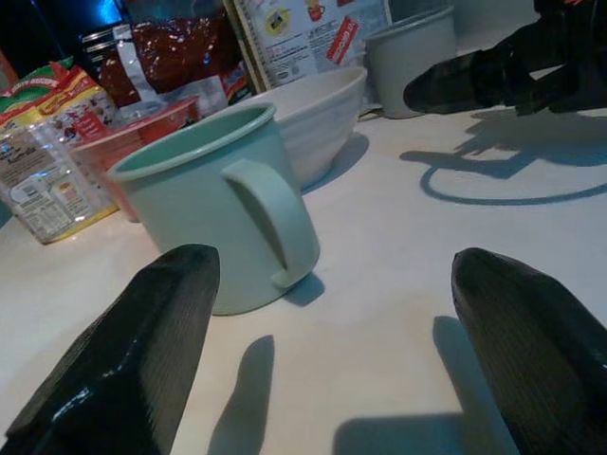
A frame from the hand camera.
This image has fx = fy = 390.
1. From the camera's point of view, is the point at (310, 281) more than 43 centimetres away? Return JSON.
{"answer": false}
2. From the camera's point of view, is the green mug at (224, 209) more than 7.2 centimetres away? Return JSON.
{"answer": true}
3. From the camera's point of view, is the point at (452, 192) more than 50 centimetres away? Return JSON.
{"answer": false}
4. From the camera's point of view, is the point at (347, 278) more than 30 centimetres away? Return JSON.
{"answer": false}
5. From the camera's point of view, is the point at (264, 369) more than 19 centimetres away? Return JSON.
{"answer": false}
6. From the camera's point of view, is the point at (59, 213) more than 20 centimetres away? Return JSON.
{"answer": true}
